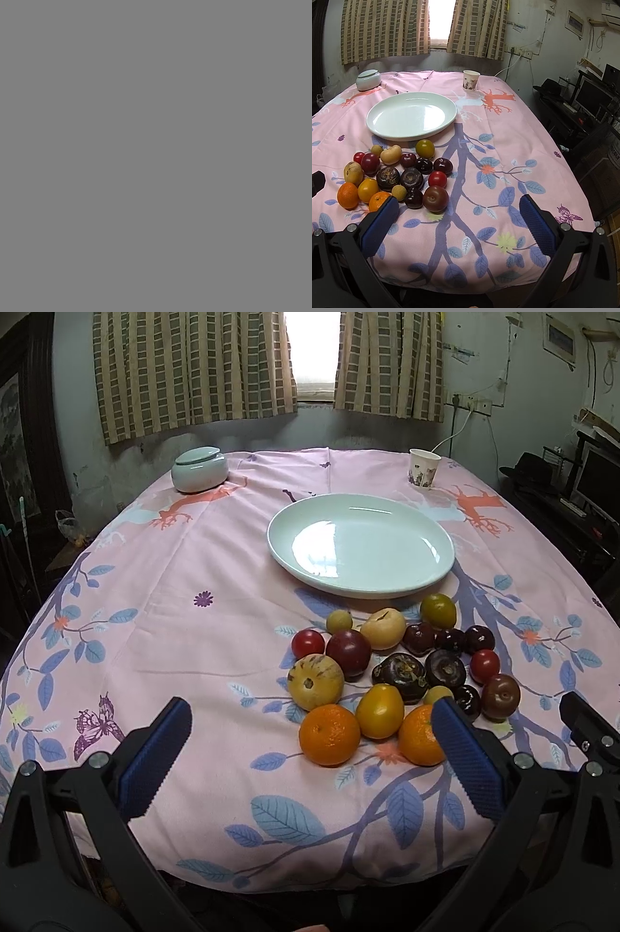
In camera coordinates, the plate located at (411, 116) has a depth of 15.2 in.
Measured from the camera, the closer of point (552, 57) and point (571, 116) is point (571, 116).
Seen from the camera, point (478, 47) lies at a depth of 35.1 in.
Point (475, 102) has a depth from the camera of 19.7 in.
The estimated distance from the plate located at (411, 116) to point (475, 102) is 9.3 in.
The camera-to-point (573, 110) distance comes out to 35.2 in.
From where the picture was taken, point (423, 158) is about 10.2 in away.
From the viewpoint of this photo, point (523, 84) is 48.9 in away.
